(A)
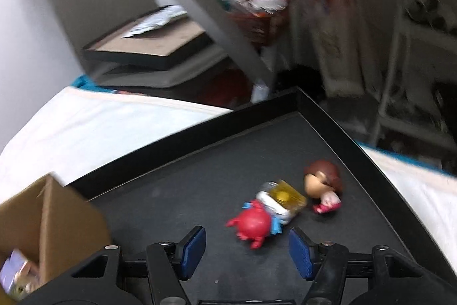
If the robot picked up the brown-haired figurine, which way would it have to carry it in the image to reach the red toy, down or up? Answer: down
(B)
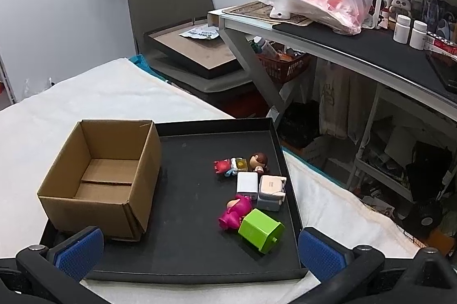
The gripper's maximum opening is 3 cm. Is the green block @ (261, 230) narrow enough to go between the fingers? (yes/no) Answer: no
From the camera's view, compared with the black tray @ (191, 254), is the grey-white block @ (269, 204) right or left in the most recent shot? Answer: right
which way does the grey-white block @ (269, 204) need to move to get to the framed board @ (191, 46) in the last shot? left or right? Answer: left
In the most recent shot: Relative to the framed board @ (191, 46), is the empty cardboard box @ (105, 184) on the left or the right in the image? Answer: left
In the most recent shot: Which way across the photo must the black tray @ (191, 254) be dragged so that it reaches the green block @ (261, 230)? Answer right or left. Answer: right
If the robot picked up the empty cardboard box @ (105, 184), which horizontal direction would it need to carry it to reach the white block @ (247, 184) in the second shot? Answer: right
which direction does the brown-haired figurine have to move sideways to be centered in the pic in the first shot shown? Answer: left
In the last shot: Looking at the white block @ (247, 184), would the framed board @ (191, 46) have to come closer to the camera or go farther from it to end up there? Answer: closer
